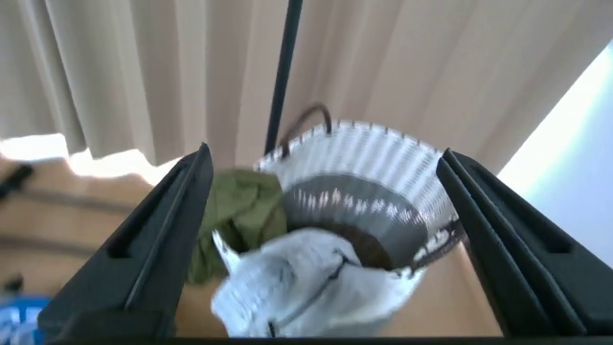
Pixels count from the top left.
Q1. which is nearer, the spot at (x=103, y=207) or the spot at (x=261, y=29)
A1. the spot at (x=261, y=29)

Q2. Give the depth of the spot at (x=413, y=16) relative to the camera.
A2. 0.762 m

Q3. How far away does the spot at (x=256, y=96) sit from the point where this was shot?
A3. 0.882 m

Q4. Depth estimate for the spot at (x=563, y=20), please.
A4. 0.748 m

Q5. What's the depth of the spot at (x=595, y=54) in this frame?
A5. 0.719 m

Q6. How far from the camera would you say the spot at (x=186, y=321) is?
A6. 0.710 m

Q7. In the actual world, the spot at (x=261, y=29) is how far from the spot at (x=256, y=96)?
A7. 0.187 m

